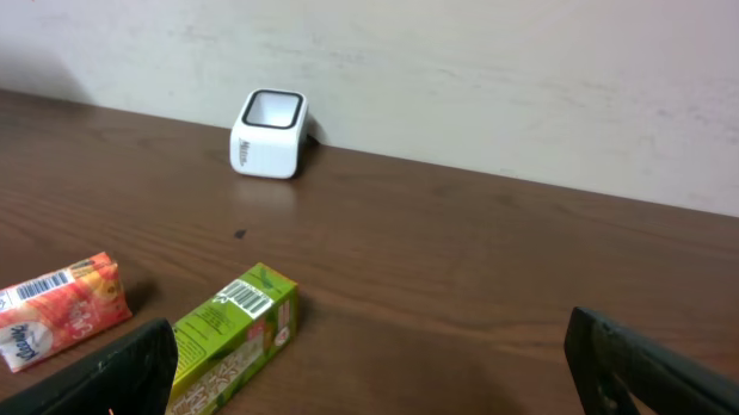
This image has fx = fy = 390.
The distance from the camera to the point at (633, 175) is 54 centimetres.
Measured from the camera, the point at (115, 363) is 7 centimetres away.
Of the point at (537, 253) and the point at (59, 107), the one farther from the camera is the point at (59, 107).
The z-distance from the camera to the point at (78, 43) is 61 centimetres.
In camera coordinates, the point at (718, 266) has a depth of 43 centimetres.
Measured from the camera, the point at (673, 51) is 46 centimetres away.
